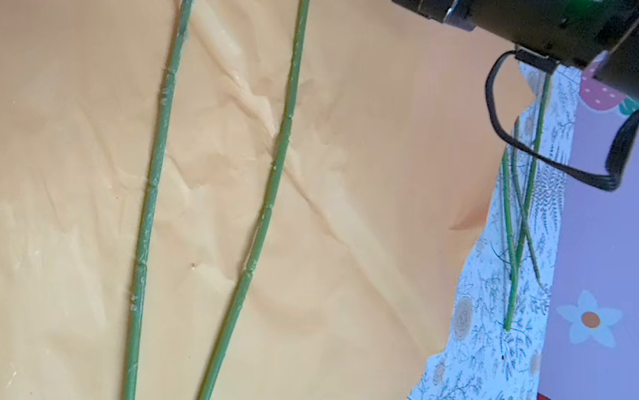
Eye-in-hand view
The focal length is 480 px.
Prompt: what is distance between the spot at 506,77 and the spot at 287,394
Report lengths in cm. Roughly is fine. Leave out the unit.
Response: 36

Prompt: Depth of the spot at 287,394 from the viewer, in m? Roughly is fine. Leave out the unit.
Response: 0.32

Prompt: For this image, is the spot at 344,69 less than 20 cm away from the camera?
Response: Nope.

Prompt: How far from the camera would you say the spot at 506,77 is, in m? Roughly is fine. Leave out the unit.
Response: 0.53

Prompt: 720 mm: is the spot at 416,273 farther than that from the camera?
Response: Nope.

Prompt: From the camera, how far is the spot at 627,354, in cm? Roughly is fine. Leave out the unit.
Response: 71

